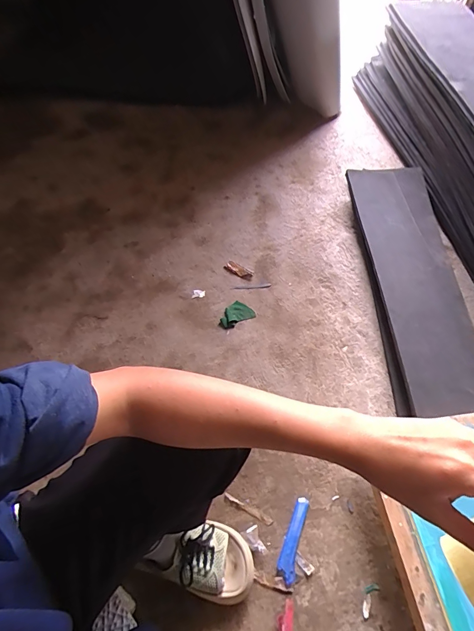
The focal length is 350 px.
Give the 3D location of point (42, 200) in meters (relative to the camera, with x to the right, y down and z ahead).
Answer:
(-0.658, -0.392, 1.192)

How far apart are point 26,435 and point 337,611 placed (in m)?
0.619

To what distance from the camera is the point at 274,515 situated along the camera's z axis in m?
0.657

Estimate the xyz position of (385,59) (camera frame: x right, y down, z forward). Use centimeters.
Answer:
(65.3, -112.7, 154.4)

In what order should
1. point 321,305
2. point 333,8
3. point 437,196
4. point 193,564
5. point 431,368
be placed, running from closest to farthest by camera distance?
point 193,564 → point 431,368 → point 321,305 → point 437,196 → point 333,8

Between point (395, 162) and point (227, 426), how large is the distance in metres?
1.310

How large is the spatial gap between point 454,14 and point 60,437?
77.84 inches

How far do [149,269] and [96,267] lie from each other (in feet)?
0.478

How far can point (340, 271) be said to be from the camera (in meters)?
0.990

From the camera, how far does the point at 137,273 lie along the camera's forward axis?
980 mm

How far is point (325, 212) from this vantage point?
3.701 ft

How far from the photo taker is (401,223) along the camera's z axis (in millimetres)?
1019

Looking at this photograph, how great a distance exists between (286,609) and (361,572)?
5.71 inches

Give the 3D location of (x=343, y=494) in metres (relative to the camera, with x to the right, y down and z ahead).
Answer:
(0.206, 0.344, 0.676)

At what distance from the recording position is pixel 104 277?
0.970 m

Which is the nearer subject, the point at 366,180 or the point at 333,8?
the point at 366,180

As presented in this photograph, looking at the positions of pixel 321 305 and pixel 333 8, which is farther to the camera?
pixel 333 8

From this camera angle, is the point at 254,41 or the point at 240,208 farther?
the point at 254,41

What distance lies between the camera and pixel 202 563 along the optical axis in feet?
1.826

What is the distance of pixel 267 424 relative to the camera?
0.287 metres

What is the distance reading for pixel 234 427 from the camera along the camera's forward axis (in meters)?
0.295

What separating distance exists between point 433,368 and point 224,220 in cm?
72.0

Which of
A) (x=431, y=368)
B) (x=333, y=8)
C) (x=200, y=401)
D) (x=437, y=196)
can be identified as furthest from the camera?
(x=333, y=8)
